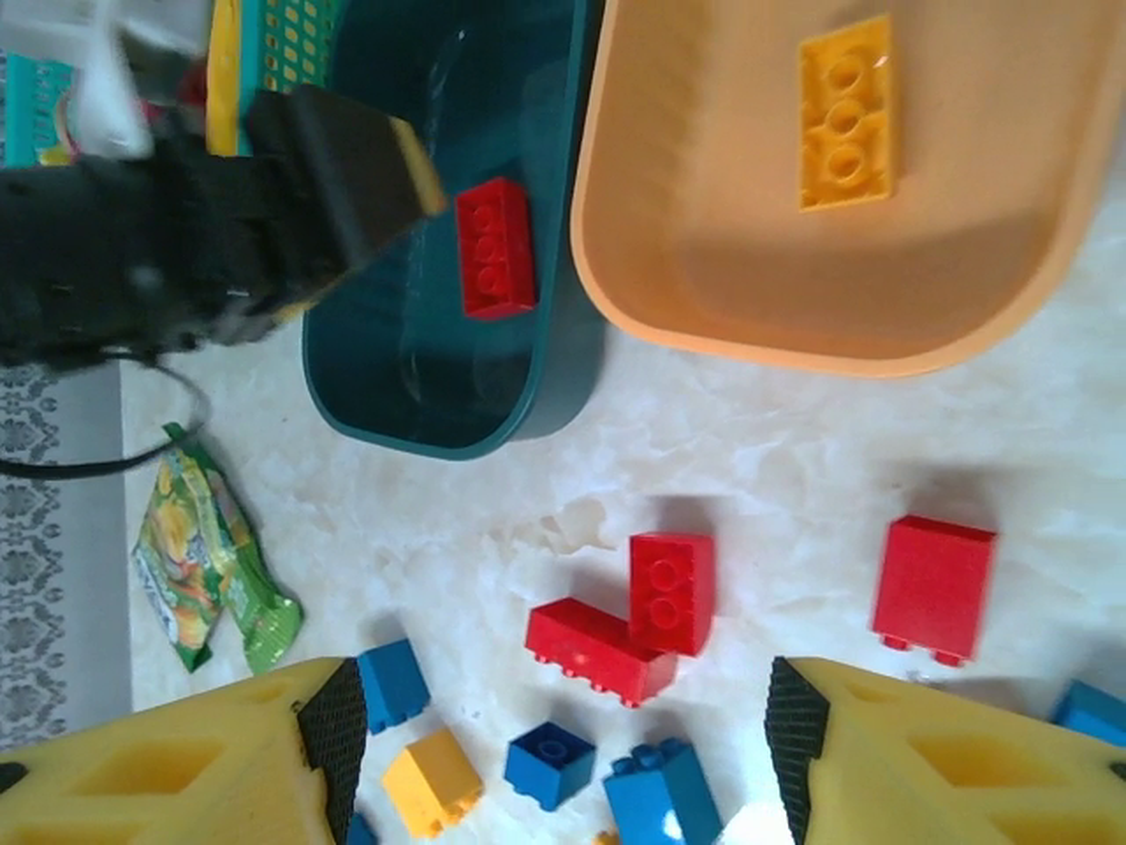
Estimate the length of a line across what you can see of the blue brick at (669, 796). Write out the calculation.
True size ≈ 4.2 cm
Edge pixels: (614, 814), (707, 785)
Size in the image = √((707 − 614)² + (814 − 785)²) = 97 px
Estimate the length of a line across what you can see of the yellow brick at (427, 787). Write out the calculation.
True size ≈ 4.4 cm
Edge pixels: (396, 806), (469, 763)
Size in the image = √((469 − 396)² + (806 − 763)²) = 85 px
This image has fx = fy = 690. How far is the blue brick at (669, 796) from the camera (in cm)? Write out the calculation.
Distance from the camera = focal length × true size / size in the image = 690 × 4.2 / 97 = 29.9 cm
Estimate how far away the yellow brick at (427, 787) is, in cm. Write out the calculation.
Distance from the camera = focal length × true size / size in the image = 690 × 4.4 / 85 = 35.7 cm
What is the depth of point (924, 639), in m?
0.226
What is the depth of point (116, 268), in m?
0.202
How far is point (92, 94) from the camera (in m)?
0.220
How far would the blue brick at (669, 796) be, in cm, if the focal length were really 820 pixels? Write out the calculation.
Distance from the camera = focal length × true size / size in the image = 820 × 4.2 / 97 = 35.5 cm
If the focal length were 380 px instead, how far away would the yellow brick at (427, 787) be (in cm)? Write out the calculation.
Distance from the camera = focal length × true size / size in the image = 380 × 4.4 / 85 = 19.7 cm
